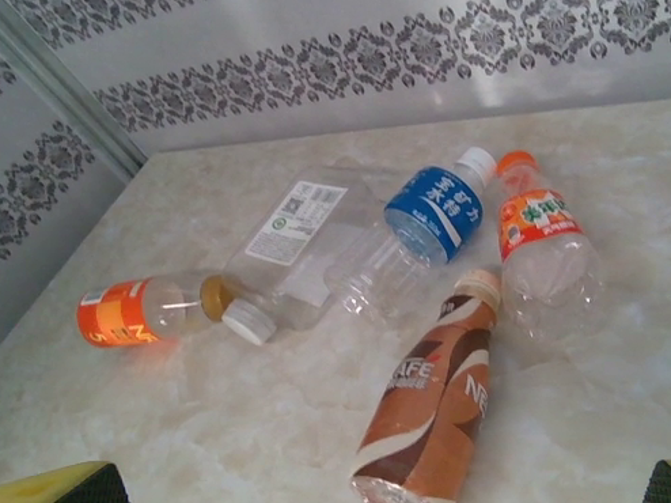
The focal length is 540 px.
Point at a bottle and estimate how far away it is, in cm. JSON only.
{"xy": [416, 450], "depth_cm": 27.0}
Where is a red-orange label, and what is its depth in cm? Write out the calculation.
Pixel: (110, 320)
Opposite edges: (111, 287), (120, 345)
Size in the image = √((120 - 111)² + (345 - 287)²) = 59 px
Actual size ≈ 5.2 cm
Depth = focal length · actual size / size in the image = 540 · 5.2 / 59 = 47.6 cm
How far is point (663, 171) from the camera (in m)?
0.39
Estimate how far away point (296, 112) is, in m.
0.62
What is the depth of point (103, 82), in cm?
69.6
